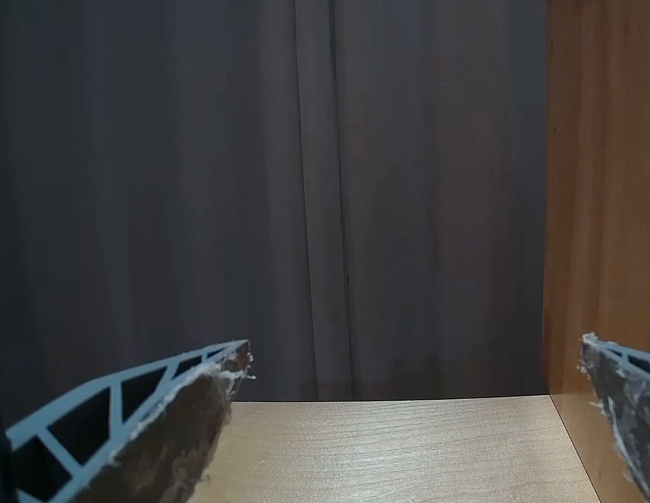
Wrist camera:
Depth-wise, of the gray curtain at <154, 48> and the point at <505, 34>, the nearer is the point at <505, 34>.
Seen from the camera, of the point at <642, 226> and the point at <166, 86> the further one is the point at <166, 86>.
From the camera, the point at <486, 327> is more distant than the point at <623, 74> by 0.723 m.
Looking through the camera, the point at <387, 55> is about 0.861 m away.
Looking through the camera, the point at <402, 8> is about 0.838 m away.
